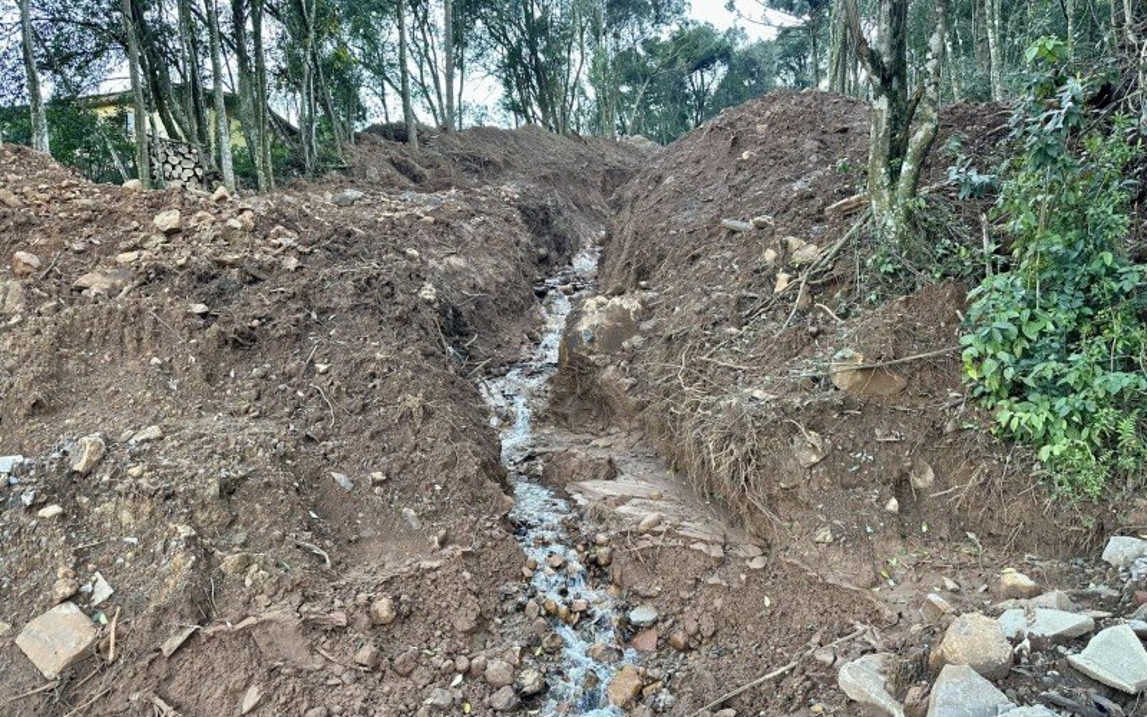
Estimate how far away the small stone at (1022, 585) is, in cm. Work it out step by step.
Opposite edges: (998, 587), (1040, 587)
Actual size ≈ 22.9 cm
Apparent size = 1040 - 998 = 42 px
Focal length ≈ 660 px
Depth = focal length × actual size / apparent size = 660 × 22.9 / 42 = 359.9 cm
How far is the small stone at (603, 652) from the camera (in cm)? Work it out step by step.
Opposite edges: (587, 649), (622, 656)
Actual size ≈ 22.7 cm
Apparent size = √((622 - 587)² + (656 - 649)²) = 36 px
Depth = focal length × actual size / apparent size = 660 × 22.7 / 36 = 416.2 cm
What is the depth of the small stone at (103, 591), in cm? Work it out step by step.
Opposite edges: (96, 571), (92, 607)
Actual size ≈ 20.5 cm
Apparent size = √((96 - 92)² + (607 - 571)²) = 36 px
Depth = focal length × actual size / apparent size = 660 × 20.5 / 36 = 375.8 cm
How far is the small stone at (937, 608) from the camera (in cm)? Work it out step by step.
Opposite edges: (920, 611), (956, 611)
Actual size ≈ 19.3 cm
Apparent size = 956 - 920 = 36 px
Depth = focal length × actual size / apparent size = 660 × 19.3 / 36 = 353.8 cm
